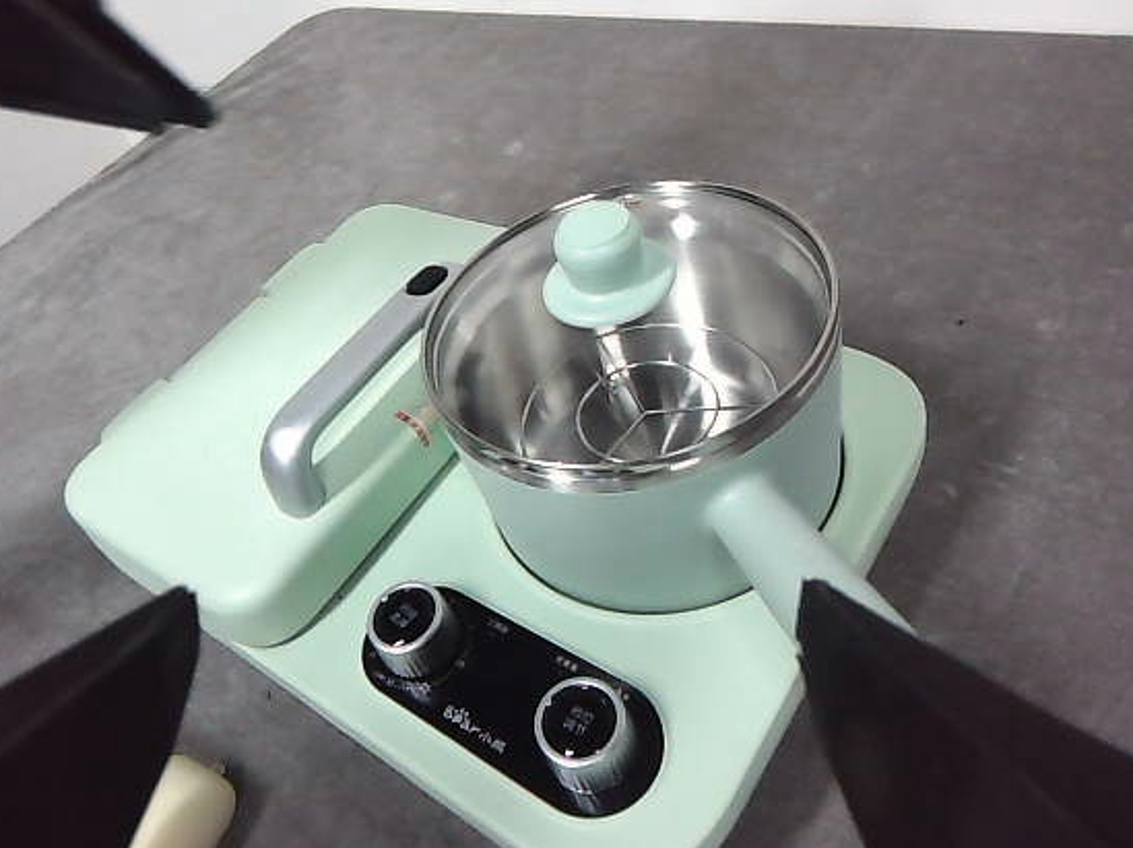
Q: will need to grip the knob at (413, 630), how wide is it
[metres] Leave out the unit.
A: 0.031
